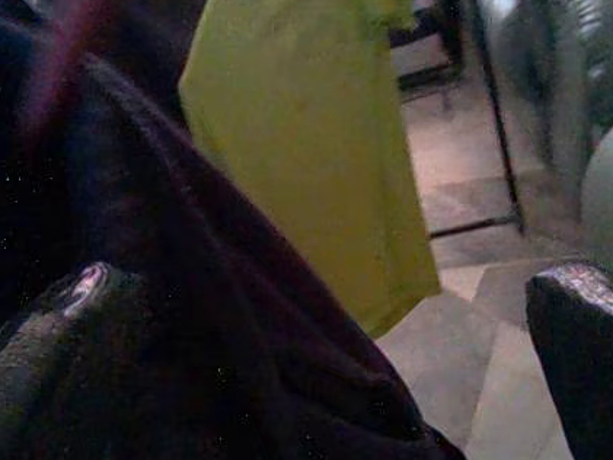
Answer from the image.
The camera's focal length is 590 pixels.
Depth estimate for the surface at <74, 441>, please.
It's about 7.2 centimeters away.
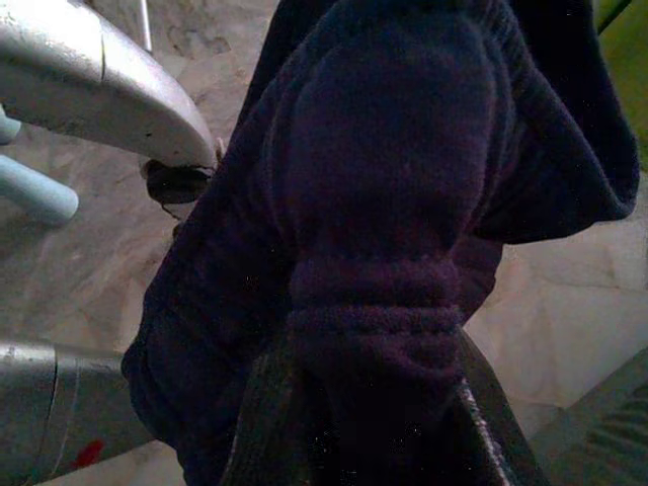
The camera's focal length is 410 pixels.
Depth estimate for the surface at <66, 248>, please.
It's about 90.2 centimeters away.
